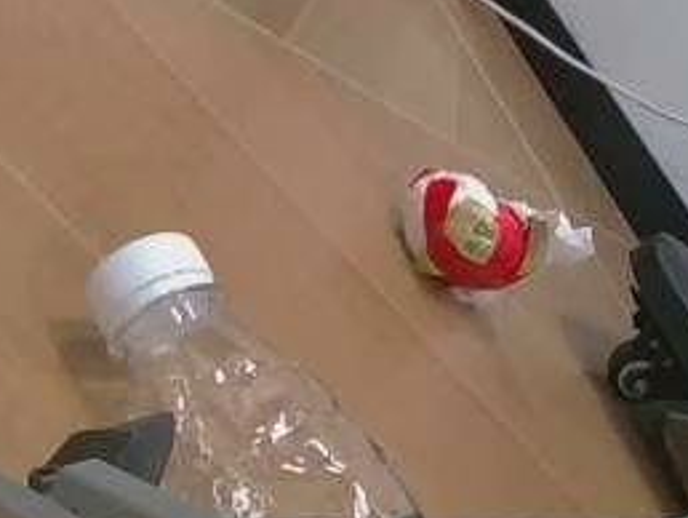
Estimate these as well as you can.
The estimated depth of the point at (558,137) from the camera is 104.3 cm.
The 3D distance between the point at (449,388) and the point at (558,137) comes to 63.3 cm.
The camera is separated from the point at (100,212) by 32.3 cm.
